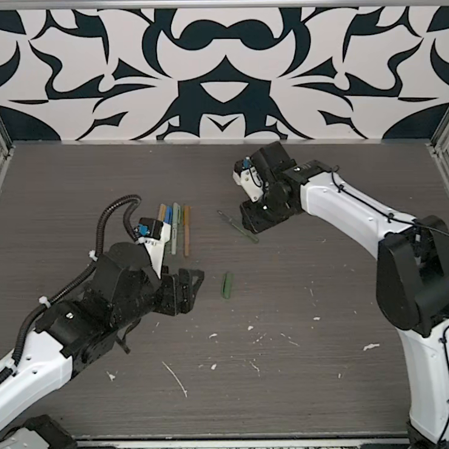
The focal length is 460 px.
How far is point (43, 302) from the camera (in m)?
0.599
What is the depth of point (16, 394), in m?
0.482
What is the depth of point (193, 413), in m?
0.815
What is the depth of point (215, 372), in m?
0.861
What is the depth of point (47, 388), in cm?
51.8
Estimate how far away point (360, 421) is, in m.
0.806
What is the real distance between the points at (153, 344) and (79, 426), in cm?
18.8
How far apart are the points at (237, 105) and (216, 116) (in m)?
0.083
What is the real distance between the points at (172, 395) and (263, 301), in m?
0.259
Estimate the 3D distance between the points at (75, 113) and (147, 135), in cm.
19.7
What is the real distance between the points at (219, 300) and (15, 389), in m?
0.521
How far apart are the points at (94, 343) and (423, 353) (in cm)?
42.2
